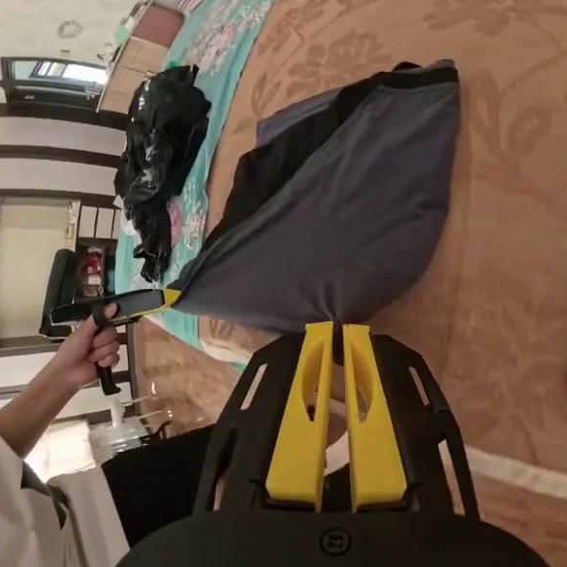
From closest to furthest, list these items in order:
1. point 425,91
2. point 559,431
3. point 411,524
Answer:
point 411,524 → point 559,431 → point 425,91

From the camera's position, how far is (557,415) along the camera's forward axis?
12.5 centimetres

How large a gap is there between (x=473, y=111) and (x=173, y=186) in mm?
685

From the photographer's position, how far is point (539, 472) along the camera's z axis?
124mm

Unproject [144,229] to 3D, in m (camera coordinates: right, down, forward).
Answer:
(-0.387, -0.158, 0.717)

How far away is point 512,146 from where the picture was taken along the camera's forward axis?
0.577ft

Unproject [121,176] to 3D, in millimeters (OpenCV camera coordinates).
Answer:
(-725, -485, 1079)

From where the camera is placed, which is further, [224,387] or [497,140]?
[224,387]

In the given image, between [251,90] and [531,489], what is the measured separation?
77.6cm

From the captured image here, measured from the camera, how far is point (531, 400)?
5.75 inches

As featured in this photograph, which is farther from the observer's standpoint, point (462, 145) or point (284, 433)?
point (462, 145)

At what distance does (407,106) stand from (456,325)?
0.762 ft

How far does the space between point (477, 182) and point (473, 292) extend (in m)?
0.104

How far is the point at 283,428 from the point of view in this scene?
6.9cm

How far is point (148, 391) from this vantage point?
305.3cm

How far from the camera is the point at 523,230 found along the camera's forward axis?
169 mm

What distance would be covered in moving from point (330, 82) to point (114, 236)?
3769 mm

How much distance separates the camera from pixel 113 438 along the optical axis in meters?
2.140

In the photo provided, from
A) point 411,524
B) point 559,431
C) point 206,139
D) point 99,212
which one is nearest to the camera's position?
point 411,524

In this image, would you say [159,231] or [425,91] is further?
[159,231]

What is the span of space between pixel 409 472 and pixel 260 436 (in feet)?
0.135

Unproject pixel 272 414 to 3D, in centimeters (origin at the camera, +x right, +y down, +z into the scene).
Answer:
(-0.4, 3.8, 7.4)

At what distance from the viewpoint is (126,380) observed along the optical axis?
3302 mm
